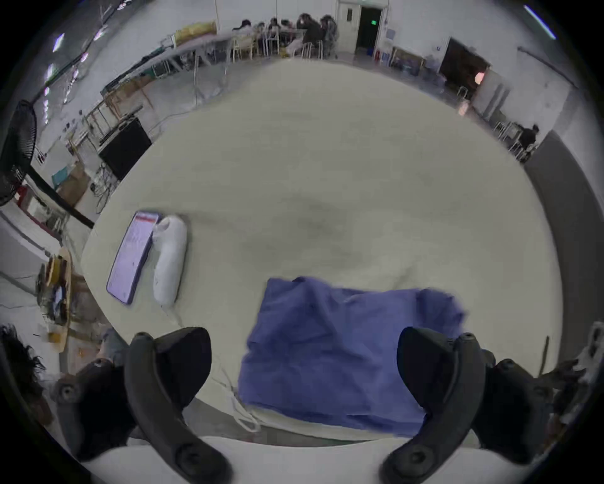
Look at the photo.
> does the surface at [213, 235] sit further than 0.18 meters away from the lens
(A) Yes
(B) No
A
> Tell me which of the surface at [186, 161] and the surface at [241, 239] sits nearer to the lens.
(A) the surface at [241, 239]
(B) the surface at [186, 161]
A
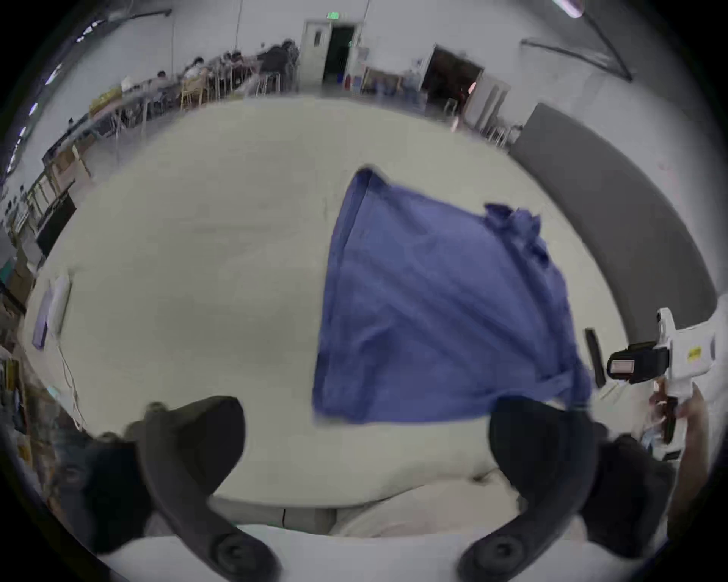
> does the surface at [226, 351] sit further than 0.13 meters away from the lens
(A) Yes
(B) No
A
> Tell me which of the surface at [466, 459] and the surface at [339, 125] sits nearer to the lens.
(A) the surface at [466, 459]
(B) the surface at [339, 125]
A
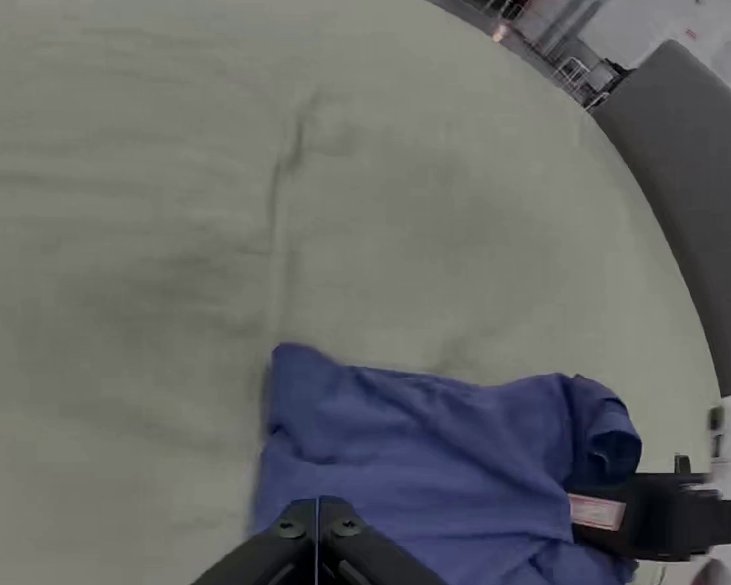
> does the surface at [597, 139] sit further than 2 meters away from the lens
(A) No
(B) Yes
A
> Tell me which of the surface at [482, 426] and the surface at [154, 524] sits nearer to the lens.
(A) the surface at [154, 524]
(B) the surface at [482, 426]
A
